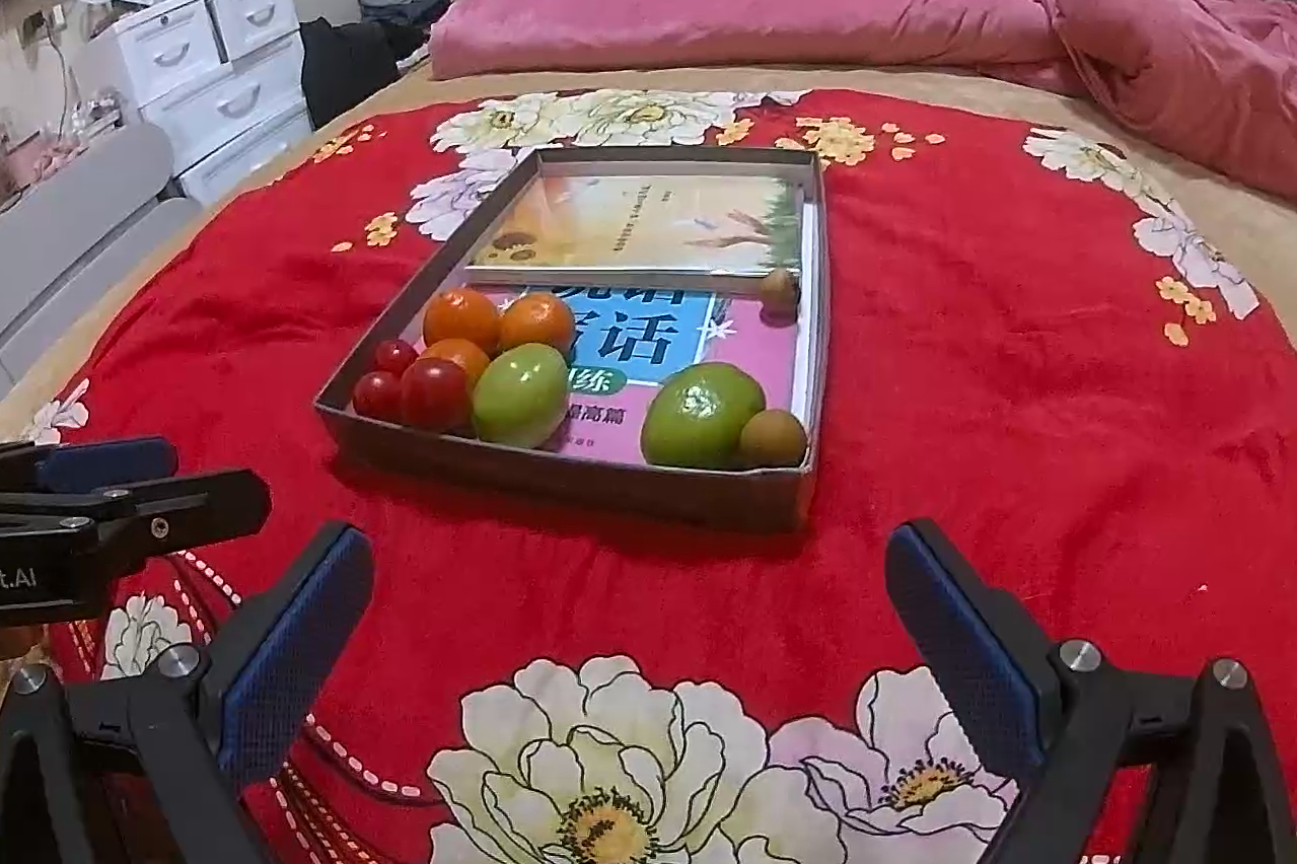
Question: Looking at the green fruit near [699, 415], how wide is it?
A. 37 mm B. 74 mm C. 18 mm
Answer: A. 37 mm

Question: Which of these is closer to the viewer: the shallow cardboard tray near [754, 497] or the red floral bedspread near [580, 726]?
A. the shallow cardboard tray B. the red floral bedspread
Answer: B. the red floral bedspread

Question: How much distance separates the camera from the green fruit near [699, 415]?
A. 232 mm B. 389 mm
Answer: A. 232 mm

